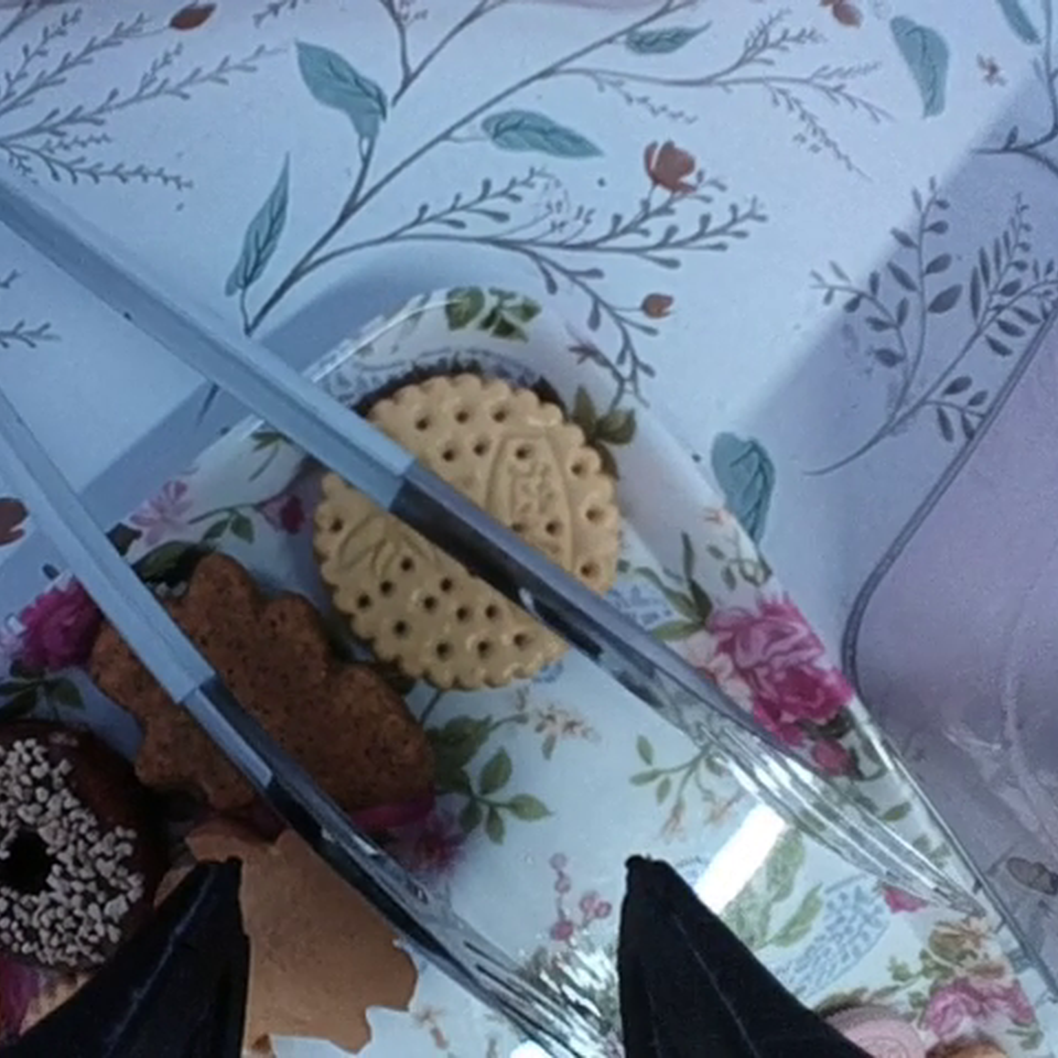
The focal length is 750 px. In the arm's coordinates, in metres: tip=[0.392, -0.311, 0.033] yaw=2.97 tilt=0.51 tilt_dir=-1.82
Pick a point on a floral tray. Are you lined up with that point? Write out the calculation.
Floral tray: pixel (560, 781)
Where the gripper would land: (425, 835)
Offset right in the image ≈ 0.023 m
Offset up in the image ≈ 0.009 m
Image right, in the arm's axes = (cos(yaw), sin(yaw)) = (cos(2.97), sin(2.97)) = (-0.985, 0.171)
Image up, in the arm's axes = (-sin(yaw), cos(yaw)) = (-0.171, -0.985)
Move = offset right × image right + offset up × image up = 0.023 × (-0.985, 0.171) + 0.009 × (-0.171, -0.985) = (-0.024, -0.005) m
Target = tip + move = (0.392, -0.311) + (-0.024, -0.005) = (0.368, -0.316) m
Distance to move = √((-0.024)² + (-0.005)²) = 0.025 m
Lined up (within 0.02 m)? 0.025 ≥ 0.02, so no
